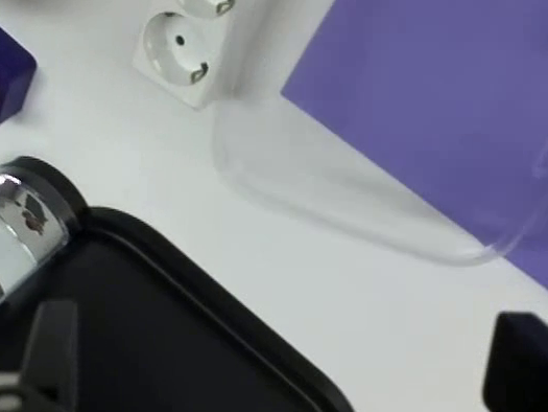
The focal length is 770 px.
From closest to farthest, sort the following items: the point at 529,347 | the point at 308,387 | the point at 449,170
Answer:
1. the point at 529,347
2. the point at 449,170
3. the point at 308,387

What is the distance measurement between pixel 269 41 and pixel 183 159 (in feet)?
0.352

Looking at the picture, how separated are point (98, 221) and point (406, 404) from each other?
9.64 inches

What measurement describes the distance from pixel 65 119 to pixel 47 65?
40 mm

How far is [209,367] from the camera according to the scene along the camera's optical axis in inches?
20.88

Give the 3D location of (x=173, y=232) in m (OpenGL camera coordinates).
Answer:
(-0.070, -0.018, -0.527)

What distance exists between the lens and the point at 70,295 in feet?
1.725

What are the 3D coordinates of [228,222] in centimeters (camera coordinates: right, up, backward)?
(-3.0, -1.1, -49.8)

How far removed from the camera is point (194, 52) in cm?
41.2

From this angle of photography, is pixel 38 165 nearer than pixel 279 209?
No

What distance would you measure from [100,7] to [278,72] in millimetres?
119

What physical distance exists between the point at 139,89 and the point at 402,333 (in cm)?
21.9

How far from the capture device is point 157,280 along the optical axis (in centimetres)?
54.3

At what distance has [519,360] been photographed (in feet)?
0.512

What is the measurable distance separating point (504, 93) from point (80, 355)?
1.003 feet

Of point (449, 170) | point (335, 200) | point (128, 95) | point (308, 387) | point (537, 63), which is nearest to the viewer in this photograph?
point (537, 63)

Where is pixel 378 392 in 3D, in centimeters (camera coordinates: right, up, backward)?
(6.7, -12.3, -51.7)

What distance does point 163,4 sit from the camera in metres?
0.385

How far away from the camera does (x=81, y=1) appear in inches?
17.97

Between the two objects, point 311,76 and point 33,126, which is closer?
point 311,76

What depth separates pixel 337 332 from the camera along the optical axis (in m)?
0.505

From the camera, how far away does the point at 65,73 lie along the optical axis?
1.623 feet

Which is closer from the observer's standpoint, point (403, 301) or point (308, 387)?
point (403, 301)
